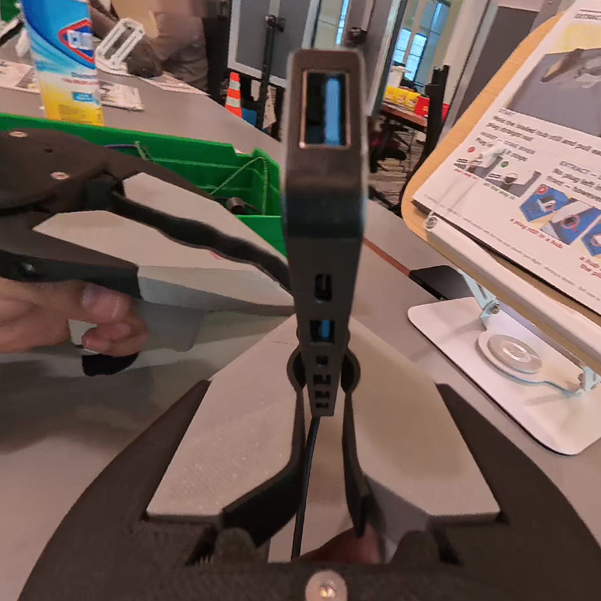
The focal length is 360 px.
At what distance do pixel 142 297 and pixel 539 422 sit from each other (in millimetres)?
352

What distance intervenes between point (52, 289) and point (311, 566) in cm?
17.0

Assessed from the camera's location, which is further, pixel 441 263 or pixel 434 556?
pixel 441 263

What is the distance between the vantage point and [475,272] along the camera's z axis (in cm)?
31.0

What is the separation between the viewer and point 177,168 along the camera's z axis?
462 millimetres

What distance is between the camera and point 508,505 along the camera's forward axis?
5.8 centimetres

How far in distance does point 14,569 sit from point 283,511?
0.185 metres

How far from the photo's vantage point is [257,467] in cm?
6.9

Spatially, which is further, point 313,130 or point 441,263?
point 441,263

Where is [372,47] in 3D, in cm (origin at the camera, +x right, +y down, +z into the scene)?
(18.8, -61.3, 96.9)

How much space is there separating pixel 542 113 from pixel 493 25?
546 mm

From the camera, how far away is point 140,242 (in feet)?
0.486

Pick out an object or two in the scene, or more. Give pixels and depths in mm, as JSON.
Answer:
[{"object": "black hub", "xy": [325, 208], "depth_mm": 45}]

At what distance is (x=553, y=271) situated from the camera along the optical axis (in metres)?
0.264

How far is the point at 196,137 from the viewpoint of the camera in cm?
88.2

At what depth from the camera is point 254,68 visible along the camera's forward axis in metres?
1.265

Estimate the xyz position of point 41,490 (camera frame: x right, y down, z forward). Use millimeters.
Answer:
(-143, 107, 195)
